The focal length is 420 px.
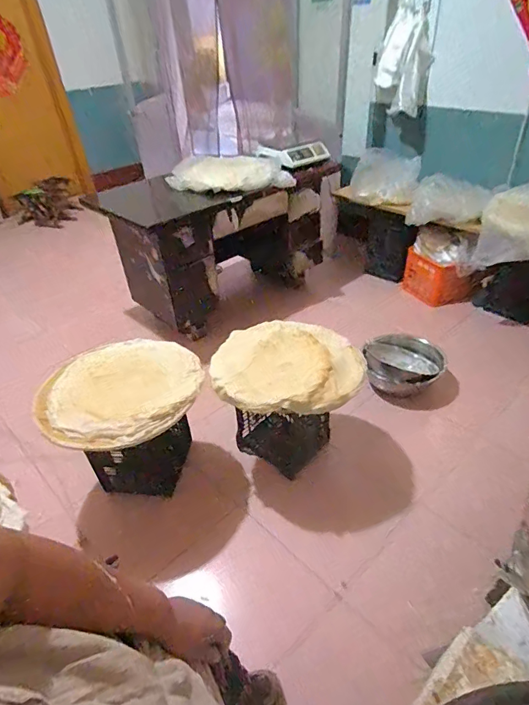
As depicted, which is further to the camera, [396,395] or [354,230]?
[354,230]

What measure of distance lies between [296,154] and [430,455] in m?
1.822

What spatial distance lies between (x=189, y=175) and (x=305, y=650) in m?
2.226

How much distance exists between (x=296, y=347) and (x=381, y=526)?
2.420ft

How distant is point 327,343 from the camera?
62.59 inches

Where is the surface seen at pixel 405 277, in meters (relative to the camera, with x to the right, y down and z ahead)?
(0.915, -0.467, 2.746)

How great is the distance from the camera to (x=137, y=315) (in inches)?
107.16

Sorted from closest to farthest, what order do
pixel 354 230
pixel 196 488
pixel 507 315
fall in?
pixel 196 488
pixel 507 315
pixel 354 230

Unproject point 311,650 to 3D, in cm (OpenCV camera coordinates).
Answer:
(14.6, 92.4, 118.6)

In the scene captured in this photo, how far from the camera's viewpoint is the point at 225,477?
1653 millimetres

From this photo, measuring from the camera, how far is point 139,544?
151.4 centimetres

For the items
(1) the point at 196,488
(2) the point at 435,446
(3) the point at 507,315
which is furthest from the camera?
(3) the point at 507,315

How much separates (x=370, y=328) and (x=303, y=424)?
51.13 inches

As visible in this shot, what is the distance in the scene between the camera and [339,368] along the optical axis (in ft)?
4.742

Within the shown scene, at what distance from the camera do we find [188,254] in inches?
93.75

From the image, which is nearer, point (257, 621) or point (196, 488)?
point (257, 621)

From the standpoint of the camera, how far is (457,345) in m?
2.538

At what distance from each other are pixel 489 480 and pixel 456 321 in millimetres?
1142

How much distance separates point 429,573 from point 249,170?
2.051 metres

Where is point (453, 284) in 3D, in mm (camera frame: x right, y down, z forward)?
(1150, -401, 2575)

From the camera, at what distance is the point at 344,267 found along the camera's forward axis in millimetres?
2873

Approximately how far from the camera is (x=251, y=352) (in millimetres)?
1609
